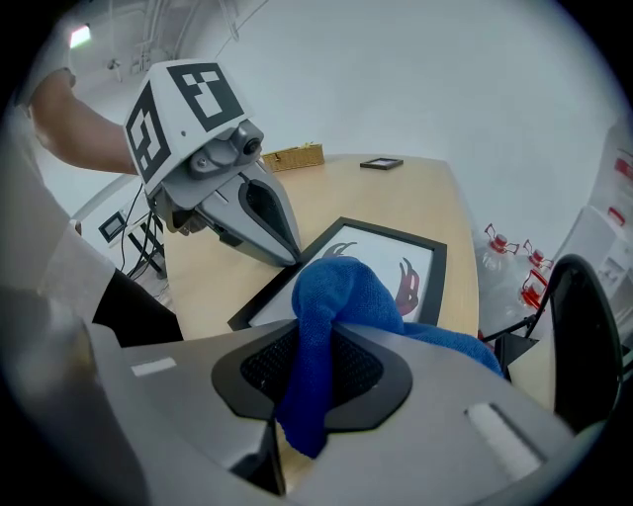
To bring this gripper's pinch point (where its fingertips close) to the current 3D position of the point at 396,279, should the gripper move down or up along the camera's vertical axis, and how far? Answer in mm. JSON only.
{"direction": "up", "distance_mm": 24}

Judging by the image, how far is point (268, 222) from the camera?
161 millimetres

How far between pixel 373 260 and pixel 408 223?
0.11 m

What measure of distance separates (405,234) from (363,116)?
0.84 m

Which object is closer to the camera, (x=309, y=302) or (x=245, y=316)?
(x=309, y=302)

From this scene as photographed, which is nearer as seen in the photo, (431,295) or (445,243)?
(431,295)

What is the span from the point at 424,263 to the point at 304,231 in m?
0.17

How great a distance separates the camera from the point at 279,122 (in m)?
0.93

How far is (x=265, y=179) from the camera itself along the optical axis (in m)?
0.15

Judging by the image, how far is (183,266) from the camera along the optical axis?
229 millimetres

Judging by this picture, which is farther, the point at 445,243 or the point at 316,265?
the point at 445,243

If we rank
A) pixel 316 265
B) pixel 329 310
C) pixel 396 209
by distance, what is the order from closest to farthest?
pixel 329 310
pixel 316 265
pixel 396 209

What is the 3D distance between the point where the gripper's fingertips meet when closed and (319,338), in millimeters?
20

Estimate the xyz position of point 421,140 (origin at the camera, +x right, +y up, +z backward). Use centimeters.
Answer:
(51.2, 52.9, -54.4)

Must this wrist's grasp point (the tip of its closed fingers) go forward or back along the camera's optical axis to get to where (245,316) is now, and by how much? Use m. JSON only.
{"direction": "forward", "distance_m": 0.023}

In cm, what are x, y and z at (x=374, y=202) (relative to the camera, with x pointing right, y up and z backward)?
(11.4, 9.4, -28.0)

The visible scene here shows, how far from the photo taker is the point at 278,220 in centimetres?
15.6

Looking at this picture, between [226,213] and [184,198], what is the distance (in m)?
0.03

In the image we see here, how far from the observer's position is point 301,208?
31.2 centimetres

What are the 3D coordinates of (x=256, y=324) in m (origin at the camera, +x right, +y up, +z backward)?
(-0.055, -0.069, -0.122)

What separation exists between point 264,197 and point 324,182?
1.057ft

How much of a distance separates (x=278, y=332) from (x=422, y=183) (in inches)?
17.98

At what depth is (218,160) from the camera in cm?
9.0

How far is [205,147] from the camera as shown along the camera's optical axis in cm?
8.3

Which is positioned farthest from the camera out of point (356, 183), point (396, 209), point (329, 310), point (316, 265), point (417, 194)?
point (356, 183)

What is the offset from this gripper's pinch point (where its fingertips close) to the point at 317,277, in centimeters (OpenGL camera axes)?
(0.8, 3.2, -0.3)

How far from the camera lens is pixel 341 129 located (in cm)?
74.3
